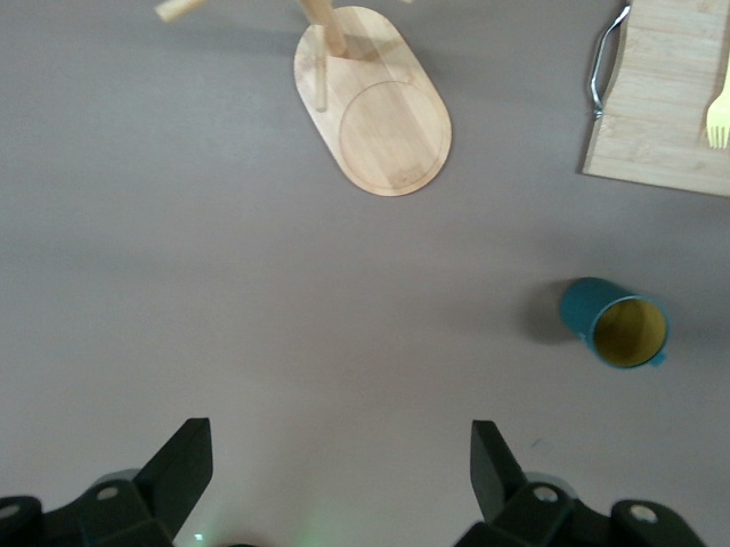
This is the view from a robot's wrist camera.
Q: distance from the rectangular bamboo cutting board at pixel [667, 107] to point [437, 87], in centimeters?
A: About 25.3 centimeters
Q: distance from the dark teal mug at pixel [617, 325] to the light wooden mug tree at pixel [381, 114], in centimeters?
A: About 38.0 centimeters
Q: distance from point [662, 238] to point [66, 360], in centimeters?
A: About 79.8 centimeters
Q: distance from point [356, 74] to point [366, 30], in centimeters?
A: About 4.7 centimeters
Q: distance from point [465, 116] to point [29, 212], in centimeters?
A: About 56.3 centimeters
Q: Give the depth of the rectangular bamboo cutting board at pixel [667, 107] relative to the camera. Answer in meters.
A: About 0.482 meters
